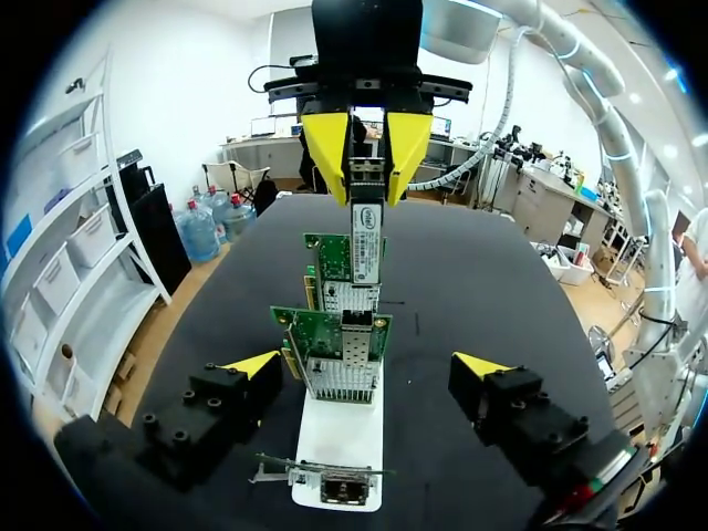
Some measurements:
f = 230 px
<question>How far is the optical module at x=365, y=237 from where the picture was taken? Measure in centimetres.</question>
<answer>about 10.8 cm</answer>
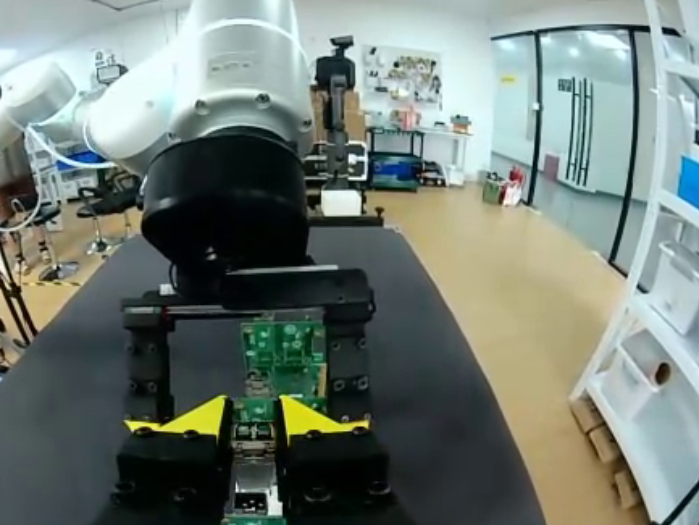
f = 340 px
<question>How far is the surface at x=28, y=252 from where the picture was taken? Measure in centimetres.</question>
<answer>about 224.4 cm</answer>
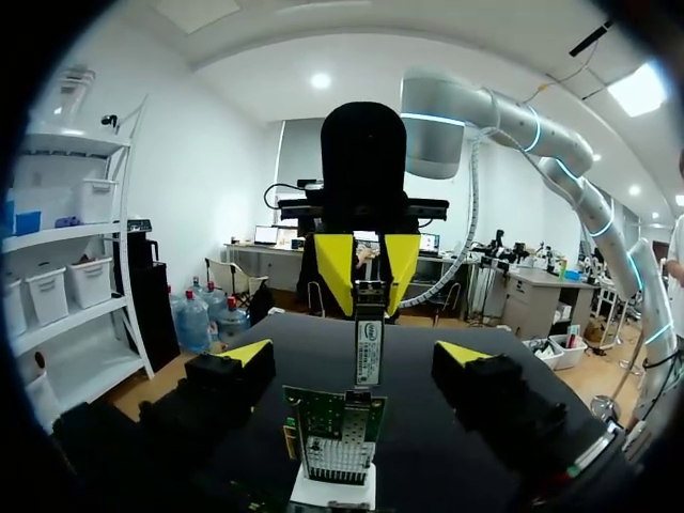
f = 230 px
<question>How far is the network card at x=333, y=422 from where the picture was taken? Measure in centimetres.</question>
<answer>about 12.2 cm</answer>
